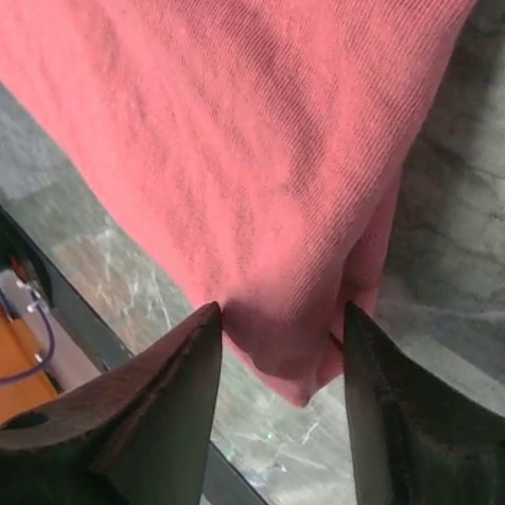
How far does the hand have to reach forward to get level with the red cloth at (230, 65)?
1.9 cm.
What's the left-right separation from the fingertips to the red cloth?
Left: 0.9 cm.
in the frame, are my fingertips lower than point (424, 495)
No.
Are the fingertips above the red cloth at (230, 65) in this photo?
No.
